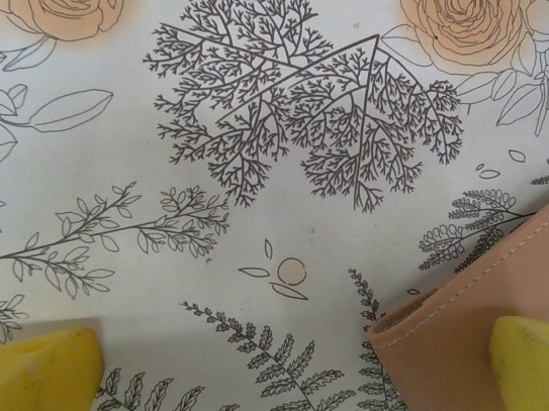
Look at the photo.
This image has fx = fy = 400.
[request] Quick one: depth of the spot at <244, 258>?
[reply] Approximately 4.0 inches.
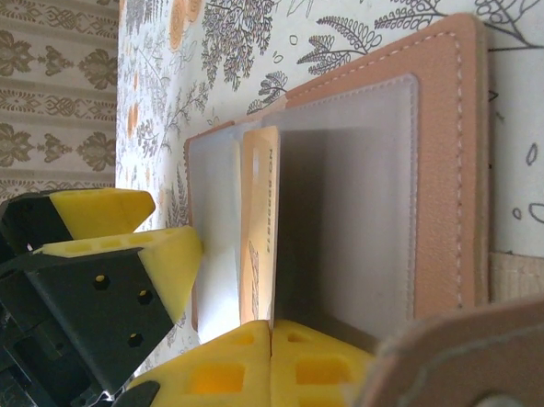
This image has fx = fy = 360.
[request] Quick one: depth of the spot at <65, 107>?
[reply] Approximately 23.2 inches.
